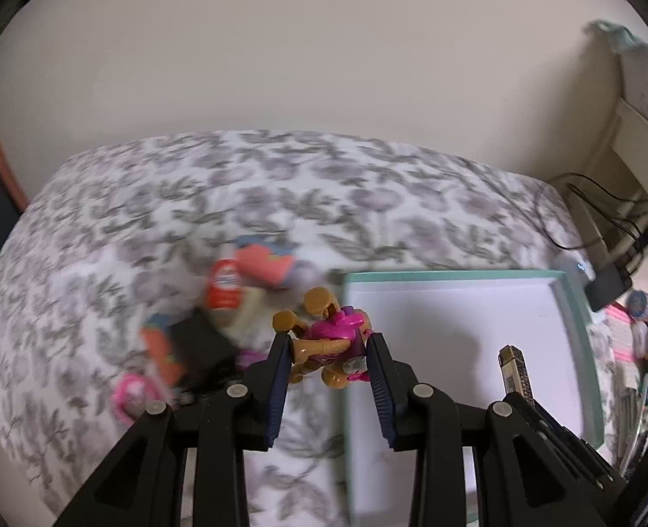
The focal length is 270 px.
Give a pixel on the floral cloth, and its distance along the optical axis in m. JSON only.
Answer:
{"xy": [108, 216], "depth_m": 0.330}

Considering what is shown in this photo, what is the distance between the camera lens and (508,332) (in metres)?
0.234

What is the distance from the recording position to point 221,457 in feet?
0.156

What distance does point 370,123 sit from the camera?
418 mm

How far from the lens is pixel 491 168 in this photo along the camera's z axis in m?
0.406

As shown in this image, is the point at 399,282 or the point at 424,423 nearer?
the point at 424,423

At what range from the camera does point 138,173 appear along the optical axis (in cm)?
38.9

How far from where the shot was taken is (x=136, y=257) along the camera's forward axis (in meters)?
0.282

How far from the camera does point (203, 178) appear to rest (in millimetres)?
367

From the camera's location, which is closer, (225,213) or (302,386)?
(302,386)

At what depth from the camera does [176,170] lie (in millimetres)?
384

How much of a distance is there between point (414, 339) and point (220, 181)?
328mm

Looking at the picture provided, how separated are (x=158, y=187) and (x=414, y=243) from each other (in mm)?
386

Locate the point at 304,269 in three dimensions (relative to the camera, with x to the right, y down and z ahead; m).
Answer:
(-0.020, 0.006, 0.277)

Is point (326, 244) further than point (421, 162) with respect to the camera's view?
No

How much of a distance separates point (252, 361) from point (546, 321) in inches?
13.00

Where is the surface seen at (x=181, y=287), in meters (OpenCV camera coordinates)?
(-0.154, 0.024, 0.262)

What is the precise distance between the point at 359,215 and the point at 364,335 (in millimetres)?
221
